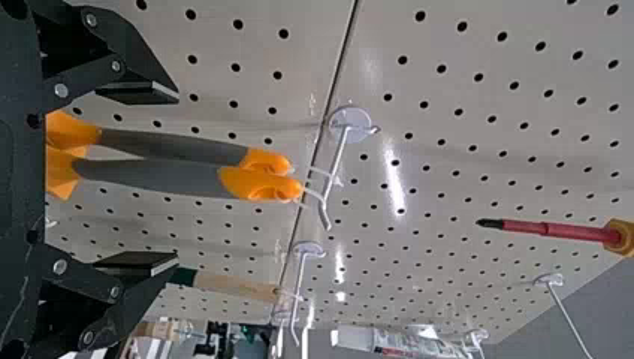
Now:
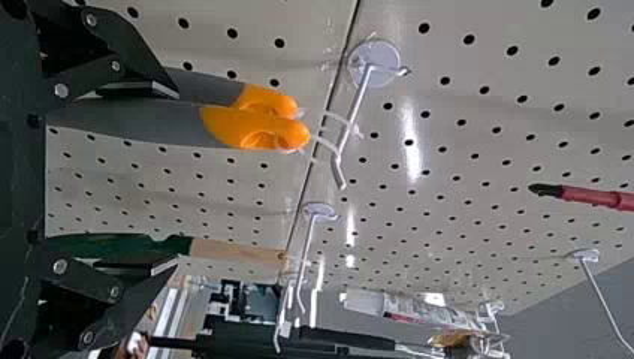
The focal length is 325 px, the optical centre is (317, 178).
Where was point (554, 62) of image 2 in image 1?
[492, 119]
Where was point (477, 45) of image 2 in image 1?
[431, 109]
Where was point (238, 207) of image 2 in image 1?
[234, 249]
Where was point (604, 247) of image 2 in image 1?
[566, 271]
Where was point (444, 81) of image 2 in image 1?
[408, 136]
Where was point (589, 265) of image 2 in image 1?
[556, 289]
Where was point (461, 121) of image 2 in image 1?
[425, 167]
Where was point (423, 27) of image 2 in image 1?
[387, 96]
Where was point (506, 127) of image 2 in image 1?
[463, 171]
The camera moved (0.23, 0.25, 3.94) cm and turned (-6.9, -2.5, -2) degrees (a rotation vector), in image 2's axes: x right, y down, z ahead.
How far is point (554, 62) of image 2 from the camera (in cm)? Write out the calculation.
Match in image 1: (492, 119)
Lens distortion: small
Corrected for the turn = (492, 119) rotated by (6.9, 2.5, 2) degrees = (519, 82)
Shift in x = 519 - 554 = -35 px
Pixels from centre = 519 - 317 = 202 px
Depth = (focal length * move right - pixels from centre * move ahead) / shift = (325 * 0.23 - 202 * 3.94) / (-35) = (74.75 - 795.88) / (-35) = -721.13 / (-35) = 20.6 cm
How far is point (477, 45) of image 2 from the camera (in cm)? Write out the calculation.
Match in image 1: (431, 109)
Lens distortion: small
Corrected for the turn = (431, 109) rotated by (6.9, 2.5, 2) degrees = (455, 70)
Shift in y = 70 - 45 = 25 px
Pixels from centre = 70 - 178 = -108 px
Depth = (focal length * move down - pixels from centre * move ahead) / shift = (325 * 0.25 - (-108) * 3.94) / 25 = (81.25 - (-425.52)) / 25 = 506.77 / 25 = 20.3 cm
